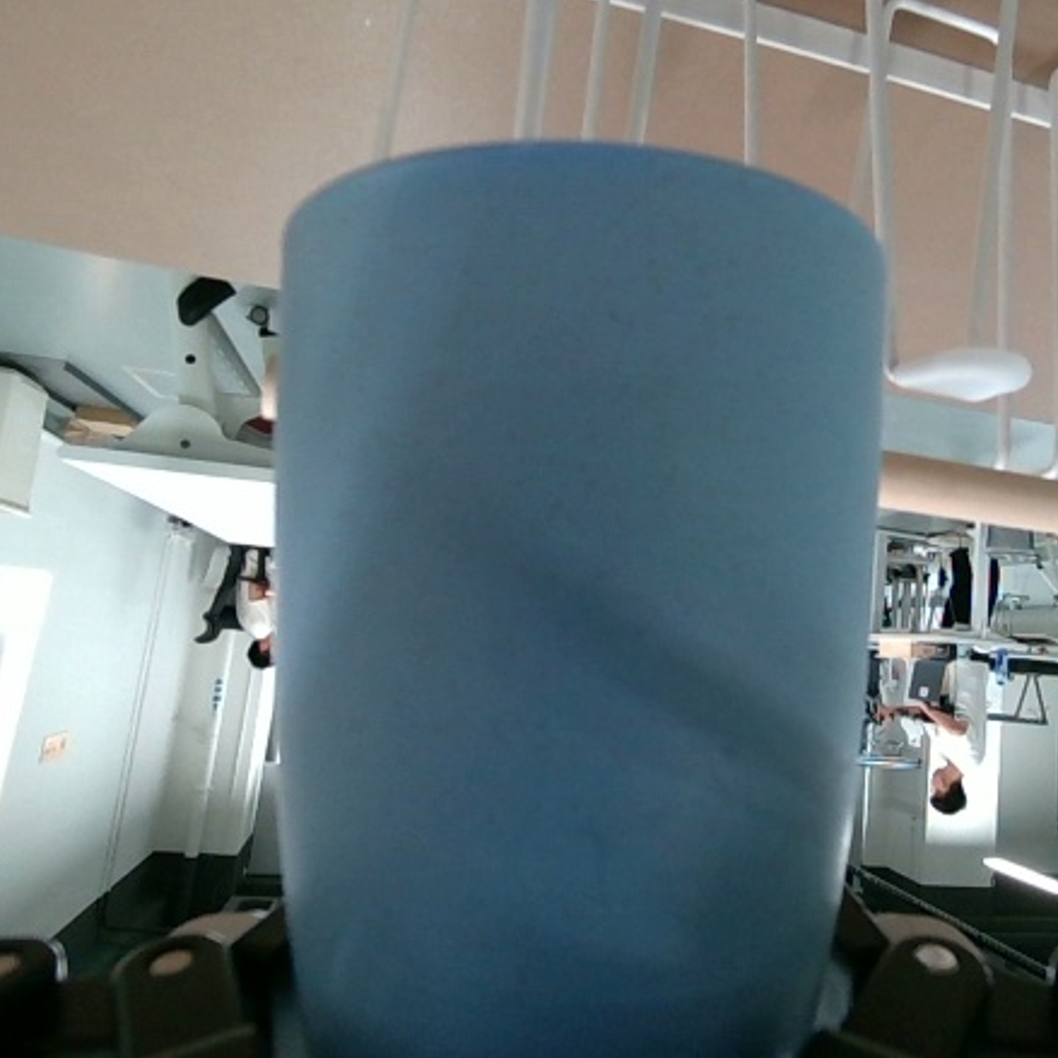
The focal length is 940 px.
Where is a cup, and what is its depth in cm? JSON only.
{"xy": [579, 598], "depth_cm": 8.1}
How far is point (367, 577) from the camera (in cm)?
8.4
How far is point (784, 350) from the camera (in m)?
0.086
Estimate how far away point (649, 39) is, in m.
0.277
